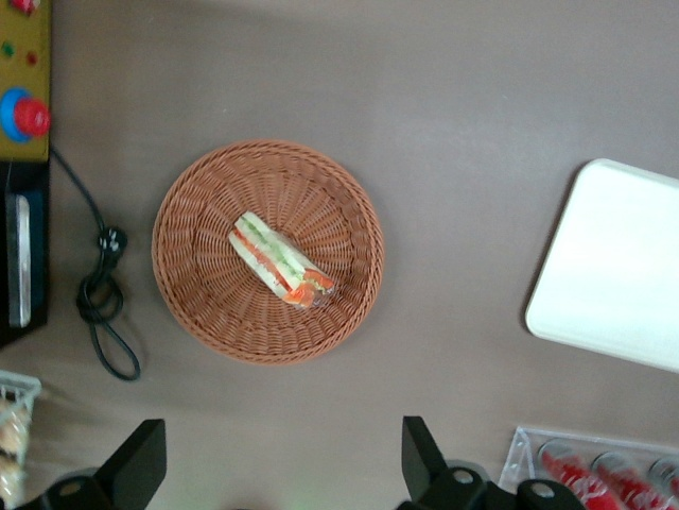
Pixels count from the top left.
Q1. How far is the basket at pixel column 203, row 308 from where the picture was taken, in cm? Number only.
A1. 55.8

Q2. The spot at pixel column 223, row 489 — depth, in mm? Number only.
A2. 656

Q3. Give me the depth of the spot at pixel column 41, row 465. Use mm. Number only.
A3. 636

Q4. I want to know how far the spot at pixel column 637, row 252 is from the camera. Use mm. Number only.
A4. 594

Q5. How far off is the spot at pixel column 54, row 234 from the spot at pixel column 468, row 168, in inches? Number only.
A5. 22.6

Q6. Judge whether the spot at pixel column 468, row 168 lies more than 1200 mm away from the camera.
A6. No

